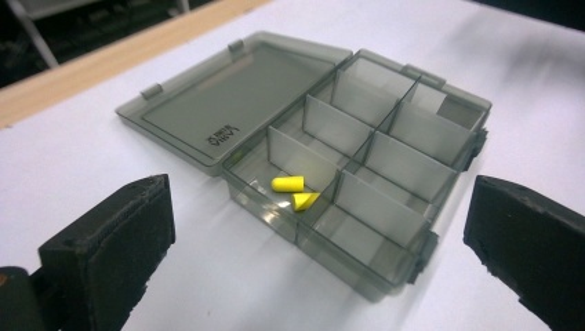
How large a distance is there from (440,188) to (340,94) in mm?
126

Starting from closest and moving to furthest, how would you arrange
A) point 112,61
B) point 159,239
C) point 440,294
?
point 159,239 < point 440,294 < point 112,61

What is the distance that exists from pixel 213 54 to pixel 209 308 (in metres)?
0.289

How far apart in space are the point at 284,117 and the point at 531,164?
0.756 ft

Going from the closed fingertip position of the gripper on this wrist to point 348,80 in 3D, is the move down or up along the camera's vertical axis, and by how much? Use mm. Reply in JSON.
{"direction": "up", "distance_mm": 85}

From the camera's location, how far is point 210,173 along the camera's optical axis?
0.218 meters

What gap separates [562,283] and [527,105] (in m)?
0.344

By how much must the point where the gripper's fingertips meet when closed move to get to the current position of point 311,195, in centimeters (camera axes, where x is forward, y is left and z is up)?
(11.6, -0.5, -1.5)

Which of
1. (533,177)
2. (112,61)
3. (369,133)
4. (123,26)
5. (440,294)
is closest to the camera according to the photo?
(440,294)

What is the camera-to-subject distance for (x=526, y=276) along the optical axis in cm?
7.1

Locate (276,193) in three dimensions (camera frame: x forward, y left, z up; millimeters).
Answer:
(234, 13, -22)

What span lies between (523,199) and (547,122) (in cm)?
32.4

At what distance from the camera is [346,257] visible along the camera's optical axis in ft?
0.547

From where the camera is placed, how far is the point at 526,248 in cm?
7.1

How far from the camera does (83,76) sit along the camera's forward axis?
333 millimetres

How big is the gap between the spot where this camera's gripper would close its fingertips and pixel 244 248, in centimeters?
11.7

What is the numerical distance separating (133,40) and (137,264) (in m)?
0.414

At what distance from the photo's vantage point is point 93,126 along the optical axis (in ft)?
0.901

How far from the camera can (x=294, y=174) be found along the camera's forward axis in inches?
9.54

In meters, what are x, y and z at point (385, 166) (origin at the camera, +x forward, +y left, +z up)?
(0.241, -0.075, 0.000)

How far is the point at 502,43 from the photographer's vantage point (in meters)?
0.411

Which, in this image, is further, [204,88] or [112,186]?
[204,88]

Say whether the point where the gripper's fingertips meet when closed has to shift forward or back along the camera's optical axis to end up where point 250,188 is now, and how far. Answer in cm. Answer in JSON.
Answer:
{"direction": "forward", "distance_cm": 8.0}

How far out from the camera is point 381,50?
0.386 m

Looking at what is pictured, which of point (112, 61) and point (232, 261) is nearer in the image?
point (232, 261)

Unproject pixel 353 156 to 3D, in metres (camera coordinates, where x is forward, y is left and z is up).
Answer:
(0.217, -0.044, 0.007)
